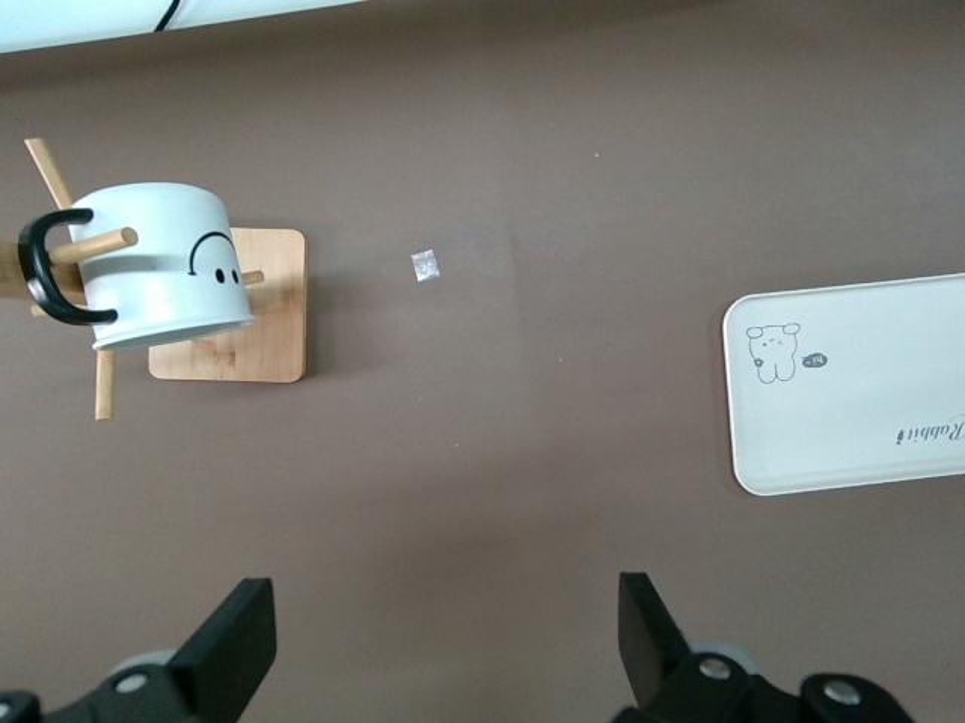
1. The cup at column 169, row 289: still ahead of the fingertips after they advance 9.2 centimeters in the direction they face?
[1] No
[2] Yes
2
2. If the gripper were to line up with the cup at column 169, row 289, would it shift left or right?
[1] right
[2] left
2
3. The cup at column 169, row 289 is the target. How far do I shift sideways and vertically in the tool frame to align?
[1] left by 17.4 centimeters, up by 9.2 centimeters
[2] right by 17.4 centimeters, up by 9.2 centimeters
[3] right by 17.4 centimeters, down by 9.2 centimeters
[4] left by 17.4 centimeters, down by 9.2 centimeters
1
